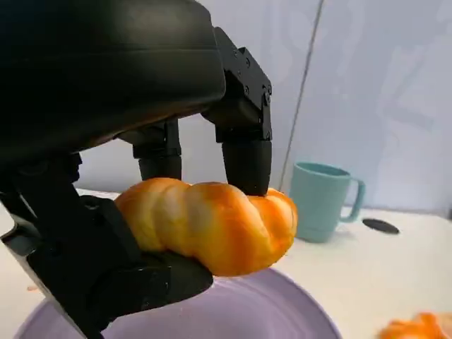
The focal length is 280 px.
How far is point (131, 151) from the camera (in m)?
0.45
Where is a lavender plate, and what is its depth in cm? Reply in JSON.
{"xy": [261, 305], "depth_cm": 22.2}
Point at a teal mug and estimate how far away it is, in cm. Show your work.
Pixel: (319, 186)
Edges: (319, 242), (331, 166)
Size in pixels = √((331 - 319)² + (242 - 166)²) = 77 px
Actual size ≈ 10.5 cm
Distance from the camera = focal length · actual size / size in pixels = 280 · 10.5 / 77 = 38.2 cm
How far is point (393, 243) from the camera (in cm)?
39.9
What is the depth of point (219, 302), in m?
0.22
